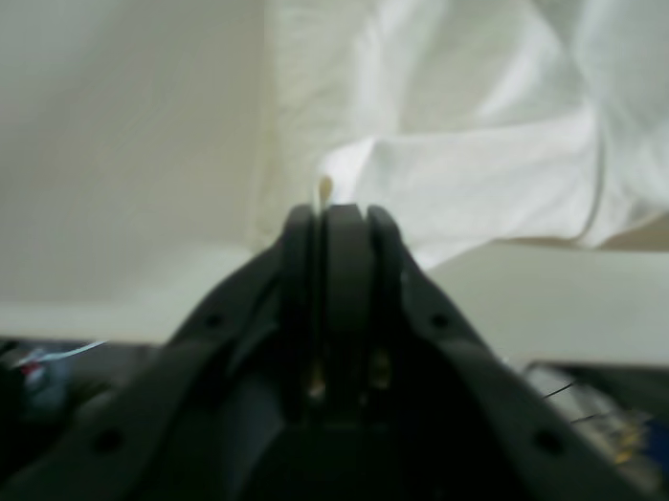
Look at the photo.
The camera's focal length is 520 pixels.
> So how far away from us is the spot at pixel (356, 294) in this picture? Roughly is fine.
approximately 10 cm
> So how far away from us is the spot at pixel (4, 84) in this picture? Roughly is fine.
approximately 22 cm
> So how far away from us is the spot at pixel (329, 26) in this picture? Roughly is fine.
approximately 18 cm
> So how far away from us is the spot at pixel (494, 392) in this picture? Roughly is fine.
approximately 7 cm
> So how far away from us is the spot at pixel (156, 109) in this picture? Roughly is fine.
approximately 23 cm
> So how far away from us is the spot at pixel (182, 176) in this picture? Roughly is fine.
approximately 23 cm
